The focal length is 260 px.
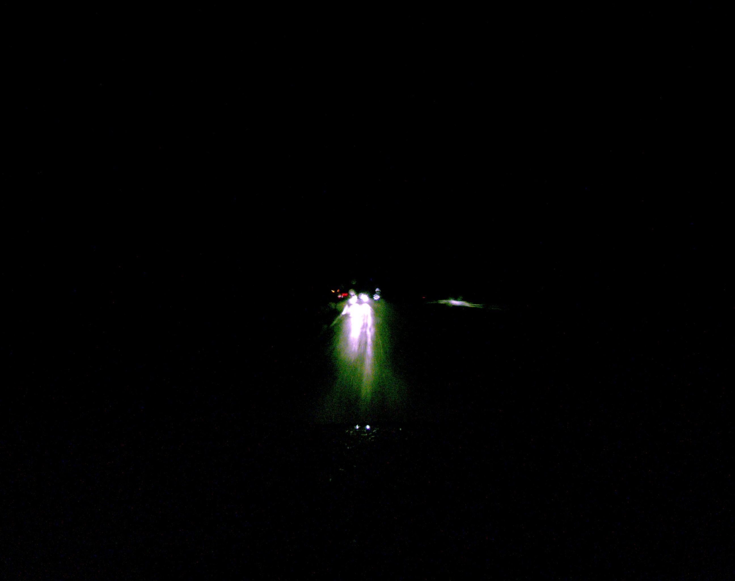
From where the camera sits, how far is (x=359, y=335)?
9.88 m

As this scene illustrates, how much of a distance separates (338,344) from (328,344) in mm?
342

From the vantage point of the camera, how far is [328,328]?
1114 cm

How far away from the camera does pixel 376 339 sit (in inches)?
357

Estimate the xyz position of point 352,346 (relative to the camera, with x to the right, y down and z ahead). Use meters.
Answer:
(-0.52, 1.63, 7.98)

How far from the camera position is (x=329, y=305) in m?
22.8

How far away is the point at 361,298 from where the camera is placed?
3683 cm

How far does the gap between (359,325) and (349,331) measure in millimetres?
1909

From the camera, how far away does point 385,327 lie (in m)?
11.6

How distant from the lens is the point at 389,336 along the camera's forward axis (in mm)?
9597

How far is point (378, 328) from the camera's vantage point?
1136 centimetres

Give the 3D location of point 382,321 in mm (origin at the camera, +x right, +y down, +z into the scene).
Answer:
(747, 1514, 13829)

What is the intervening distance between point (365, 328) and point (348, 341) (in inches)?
109

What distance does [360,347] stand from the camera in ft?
25.2

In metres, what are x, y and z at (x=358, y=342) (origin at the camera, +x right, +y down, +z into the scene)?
(-0.35, 1.61, 8.53)
